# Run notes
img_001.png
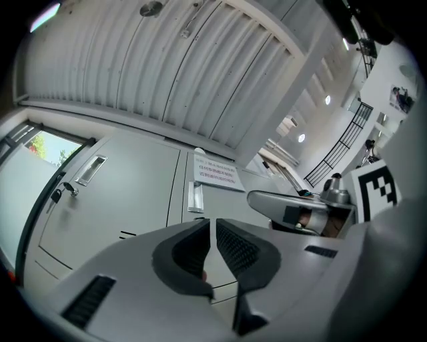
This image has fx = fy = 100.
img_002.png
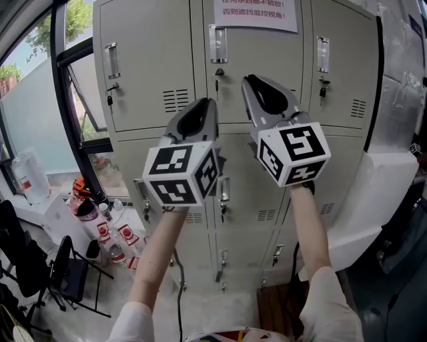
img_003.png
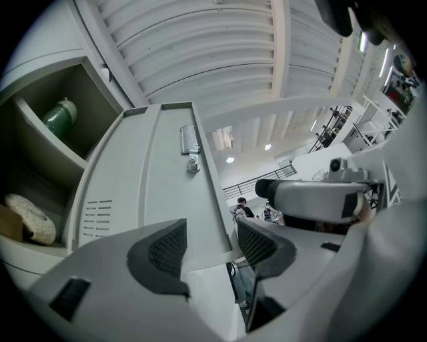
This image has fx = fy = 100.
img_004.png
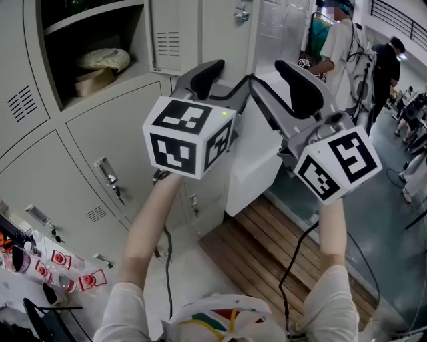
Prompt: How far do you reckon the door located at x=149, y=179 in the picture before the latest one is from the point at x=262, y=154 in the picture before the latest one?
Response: About 260 in

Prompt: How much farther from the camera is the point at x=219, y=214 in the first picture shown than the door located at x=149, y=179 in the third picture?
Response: 5 in

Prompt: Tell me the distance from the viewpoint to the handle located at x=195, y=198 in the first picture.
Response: About 10 in

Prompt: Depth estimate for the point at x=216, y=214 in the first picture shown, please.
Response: About 10 in

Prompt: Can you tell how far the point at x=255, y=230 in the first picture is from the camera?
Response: About 3 in

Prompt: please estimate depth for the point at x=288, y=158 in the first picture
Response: About 191 in

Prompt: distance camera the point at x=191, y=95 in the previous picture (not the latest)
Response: About 44 in

